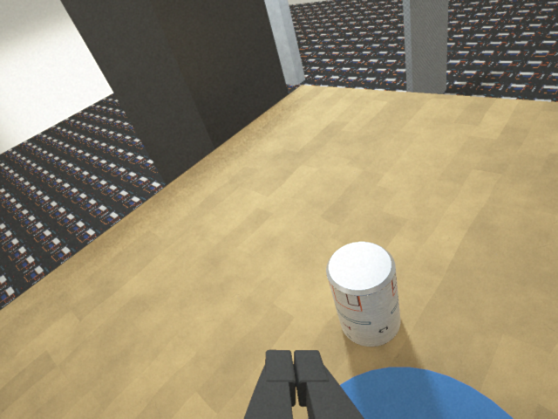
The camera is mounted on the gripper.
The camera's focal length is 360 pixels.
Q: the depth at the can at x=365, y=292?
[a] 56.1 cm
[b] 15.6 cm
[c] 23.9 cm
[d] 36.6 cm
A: d
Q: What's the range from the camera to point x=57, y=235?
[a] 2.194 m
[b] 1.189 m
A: a
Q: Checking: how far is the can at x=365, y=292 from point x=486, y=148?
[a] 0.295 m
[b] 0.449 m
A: b
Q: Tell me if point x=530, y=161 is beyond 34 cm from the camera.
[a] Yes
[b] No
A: a
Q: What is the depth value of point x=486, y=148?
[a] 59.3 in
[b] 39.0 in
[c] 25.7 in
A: c
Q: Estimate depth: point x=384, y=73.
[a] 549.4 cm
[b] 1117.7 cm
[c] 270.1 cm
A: c
